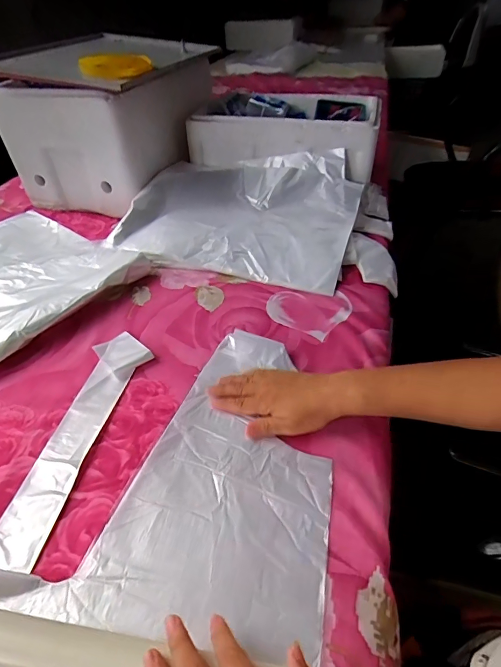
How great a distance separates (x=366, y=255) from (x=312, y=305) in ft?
0.52

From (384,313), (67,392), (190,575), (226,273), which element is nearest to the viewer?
(190,575)

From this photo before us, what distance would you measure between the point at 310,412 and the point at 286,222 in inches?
16.57

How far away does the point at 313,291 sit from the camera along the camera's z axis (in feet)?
2.08

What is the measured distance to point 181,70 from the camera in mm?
710

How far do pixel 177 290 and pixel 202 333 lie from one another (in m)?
0.11

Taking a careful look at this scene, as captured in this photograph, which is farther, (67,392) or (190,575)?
(67,392)

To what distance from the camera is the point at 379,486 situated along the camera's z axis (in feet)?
1.31

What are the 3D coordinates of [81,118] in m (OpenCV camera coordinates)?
(-0.290, -0.370, 0.681)

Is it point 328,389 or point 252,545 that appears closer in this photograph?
point 252,545

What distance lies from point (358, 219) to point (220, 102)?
0.38m

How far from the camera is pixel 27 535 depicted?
0.37 meters

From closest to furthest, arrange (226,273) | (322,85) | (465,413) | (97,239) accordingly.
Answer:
(465,413)
(226,273)
(97,239)
(322,85)

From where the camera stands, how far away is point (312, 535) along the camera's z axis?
0.36 m

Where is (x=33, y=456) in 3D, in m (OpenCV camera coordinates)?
(-0.235, 0.133, 0.430)

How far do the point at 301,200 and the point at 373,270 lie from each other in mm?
218

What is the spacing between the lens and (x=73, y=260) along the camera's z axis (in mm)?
693

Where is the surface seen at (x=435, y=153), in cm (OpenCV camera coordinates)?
(89.9, -87.8, 193.1)

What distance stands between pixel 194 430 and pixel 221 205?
482mm

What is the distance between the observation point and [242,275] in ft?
2.14

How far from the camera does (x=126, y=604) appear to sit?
0.33 metres

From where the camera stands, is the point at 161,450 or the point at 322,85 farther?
the point at 322,85

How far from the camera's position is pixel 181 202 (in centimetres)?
75.5
